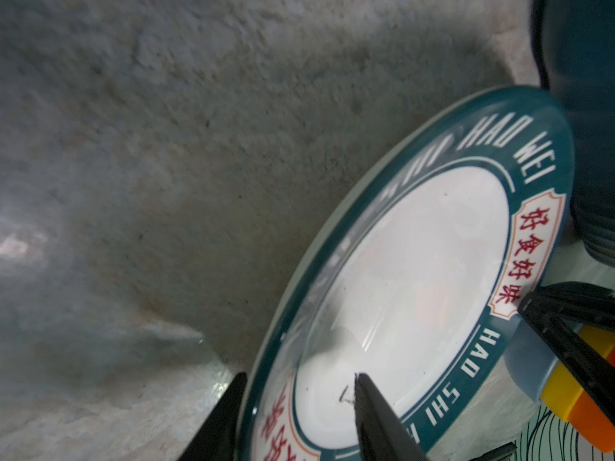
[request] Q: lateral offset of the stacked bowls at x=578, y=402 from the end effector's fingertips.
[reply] The left/right displacement of the stacked bowls at x=578, y=402 relative to the tool tip is 21 cm to the right.
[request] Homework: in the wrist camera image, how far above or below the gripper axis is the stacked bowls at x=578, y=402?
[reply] The up/down move of the end effector in its own frame that lines it up with the stacked bowls at x=578, y=402 is 11 cm down.
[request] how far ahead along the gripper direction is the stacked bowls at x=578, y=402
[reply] Depth-wise, along the approach, the stacked bowls at x=578, y=402 lies in front of the fingers by 6 cm.
